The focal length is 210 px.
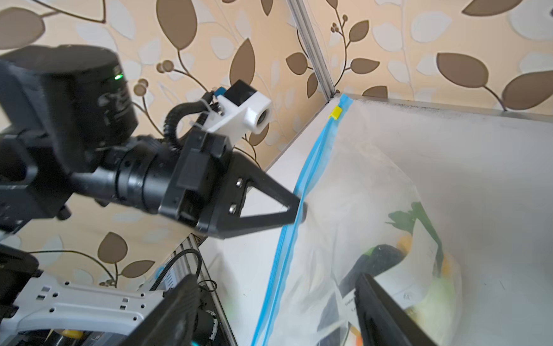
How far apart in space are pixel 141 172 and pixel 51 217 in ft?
0.264

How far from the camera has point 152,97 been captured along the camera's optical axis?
555mm

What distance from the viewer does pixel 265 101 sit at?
21.7 centimetres

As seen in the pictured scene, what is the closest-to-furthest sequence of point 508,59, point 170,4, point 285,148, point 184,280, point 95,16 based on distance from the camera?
point 184,280, point 508,59, point 95,16, point 170,4, point 285,148

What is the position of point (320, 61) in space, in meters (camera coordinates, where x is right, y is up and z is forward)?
(0.164, 0.387, 0.774)

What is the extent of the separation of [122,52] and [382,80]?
0.713 meters

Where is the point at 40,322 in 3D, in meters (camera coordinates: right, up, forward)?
(-0.322, -0.189, 0.298)

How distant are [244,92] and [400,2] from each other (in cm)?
48.6

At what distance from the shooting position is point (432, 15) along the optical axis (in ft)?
1.444

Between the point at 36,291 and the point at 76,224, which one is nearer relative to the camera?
the point at 36,291

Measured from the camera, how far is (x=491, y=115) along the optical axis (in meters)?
0.464

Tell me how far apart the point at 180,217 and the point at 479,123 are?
0.617 m

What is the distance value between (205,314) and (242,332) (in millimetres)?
91

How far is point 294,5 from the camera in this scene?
0.659 meters

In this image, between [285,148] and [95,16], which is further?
[285,148]

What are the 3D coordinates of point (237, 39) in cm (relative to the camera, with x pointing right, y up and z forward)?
(-11.5, 37.4, 62.3)

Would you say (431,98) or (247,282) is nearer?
(247,282)

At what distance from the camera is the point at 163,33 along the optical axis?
0.522 meters

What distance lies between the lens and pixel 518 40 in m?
0.376

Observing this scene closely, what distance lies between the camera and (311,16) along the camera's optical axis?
67.0 centimetres

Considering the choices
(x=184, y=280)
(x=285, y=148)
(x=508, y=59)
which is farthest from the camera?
(x=285, y=148)

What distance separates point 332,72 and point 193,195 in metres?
0.781

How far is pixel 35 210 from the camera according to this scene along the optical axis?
164 mm
